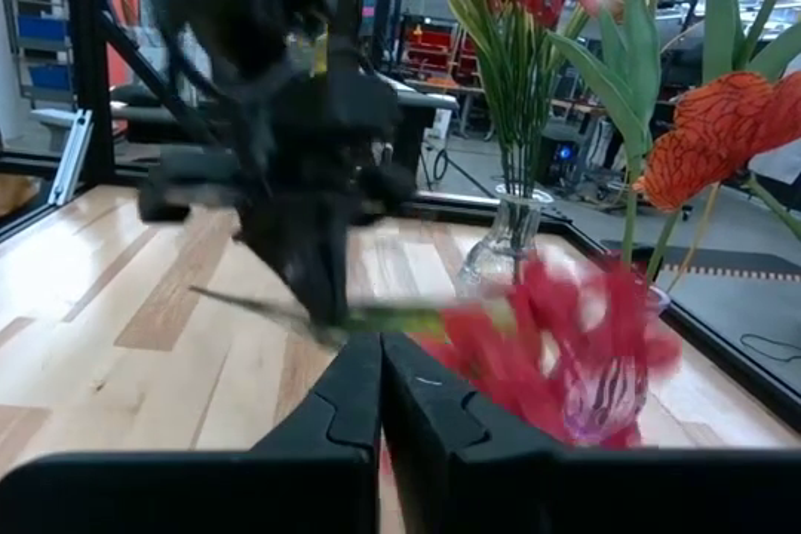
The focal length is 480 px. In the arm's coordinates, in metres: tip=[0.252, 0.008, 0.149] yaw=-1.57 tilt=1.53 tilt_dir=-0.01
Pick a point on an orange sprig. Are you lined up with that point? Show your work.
Orange sprig: at (736, 116)
Spot straight below the gripper: below the picture
Gap right in the picture: about 0.163 m
Gap up in the picture: about 0.131 m
Picture right, in the arm's axes = (cos(yaw), sin(yaw)) = (cos(-1.57), sin(-1.57)) = (0.001, -1.000)
Picture up, in the arm's axes = (-sin(yaw), cos(yaw)) = (1.000, 0.001)
Move = gap right * picture right + gap up * picture up = 0.163 * (0.001, -1.000) + 0.131 * (1.000, 0.001) = (0.131, -0.163) m
Target = tip + move = (0.252, 0.008) + (0.131, -0.163) = (0.383, -0.155) m
Distance to move = sqrt(0.131^2 + (-0.163)^2) = 0.209 m
Lined up (within 0.02 m)? 0.209 >= 0.02, so no
